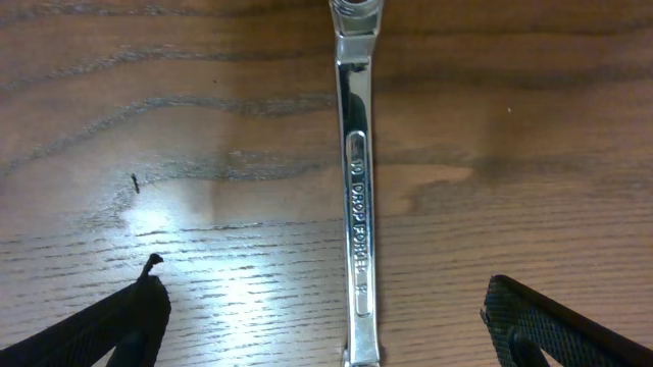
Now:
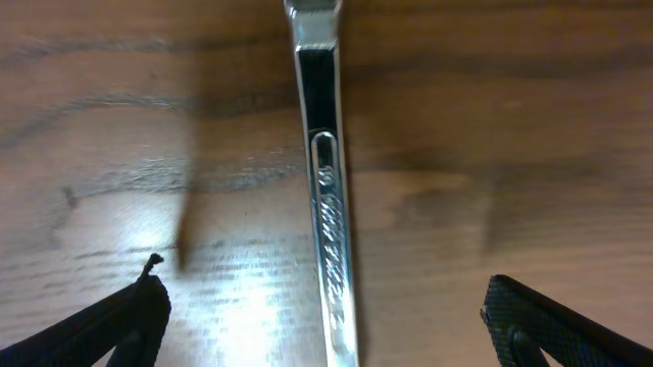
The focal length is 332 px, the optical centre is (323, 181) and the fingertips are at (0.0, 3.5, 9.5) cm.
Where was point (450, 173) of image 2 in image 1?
[457, 167]
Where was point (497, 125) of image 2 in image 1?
[497, 128]
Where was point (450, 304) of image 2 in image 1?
[456, 279]
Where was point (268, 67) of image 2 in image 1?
[311, 76]
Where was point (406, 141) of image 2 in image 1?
[422, 139]
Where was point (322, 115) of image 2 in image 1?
[357, 117]
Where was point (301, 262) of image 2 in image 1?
[329, 242]
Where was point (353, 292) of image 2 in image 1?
[374, 267]
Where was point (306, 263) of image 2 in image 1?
[333, 243]
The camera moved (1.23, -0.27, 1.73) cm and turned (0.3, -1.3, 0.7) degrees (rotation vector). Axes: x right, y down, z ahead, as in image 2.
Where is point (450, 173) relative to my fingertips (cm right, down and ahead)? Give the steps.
Same point in image 1: (457, 167)
Lens distortion: small
Without the rotation = (457, 167) rotated by (-0.3, 1.3, -0.7) degrees = (466, 167)
Parallax in x = 466 - 450 = 16 px
Pixels from centre = 466 - 323 = 143 px
Depth = (focal length · move right - pixels from centre · move ahead) / parallax = (332 · 1.23 - 143 · 1.73) / 16 = (408.36 - 247.39) / 16 = 160.97 / 16 = 10.1 cm
Right of the camera = (x - centre x) · depth / focal length = (450 - 323) · 10.1 / 332 = 3.9 cm
Down from the camera = (y - centre y) · depth / focal length = (173 - 181) · 10.1 / 332 = -0.2 cm
Offset = (right, down, depth) - fingertips = (3.9, -0.2, 10.1) - (0.0, 3.5, 9.5) = (3.9, -3.7, 0.6) cm
Between the fingers? no
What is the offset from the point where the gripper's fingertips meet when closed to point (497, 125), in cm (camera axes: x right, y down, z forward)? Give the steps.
Same point in image 1: (497, 128)
Lens distortion: small
Without the rotation = (497, 128) rotated by (-0.3, 1.3, -0.7) degrees = (506, 127)
Parallax in x = 506 - 497 = 9 px, too small to triangulate
Depth ≈ 9.2 cm
Right of the camera = (x - centre x) · depth / focal length = (497 - 323) · 9.2 / 332 = 4.8 cm
Down from the camera = (y - centre y) · depth / focal length = (125 - 181) · 9.2 / 332 = -1.6 cm
Offset = (right, down, depth) - fingertips = (4.8, -1.6, 9.2) - (0.0, 3.5, 9.5) = (4.8, -5.1, -0.3) cm
Between the fingers? no
